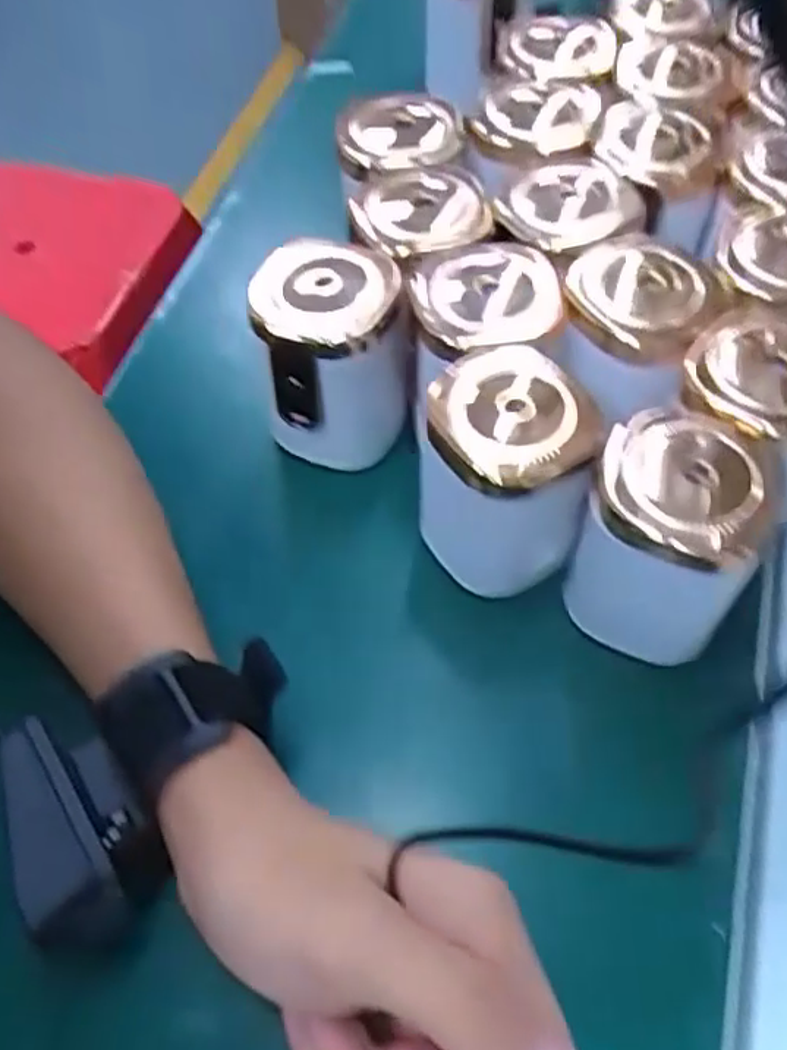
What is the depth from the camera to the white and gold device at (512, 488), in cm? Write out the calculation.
Edges: (510, 345), (510, 597)
Physical span parallel to the image plane ≈ 9.3 cm
Span in pixels = 597 − 345 = 252 px
Focal length ≈ 840 px
Depth = focal length × physical span / span in pixels = 840 × 9.3 / 252 = 31.0 cm
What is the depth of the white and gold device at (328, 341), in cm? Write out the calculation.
Edges: (331, 240), (331, 471)
Physical span parallel to the image plane ≈ 9.5 cm
Span in pixels = 471 − 240 = 231 px
Depth = focal length × physical span / span in pixels = 840 × 9.5 / 231 = 34.5 cm
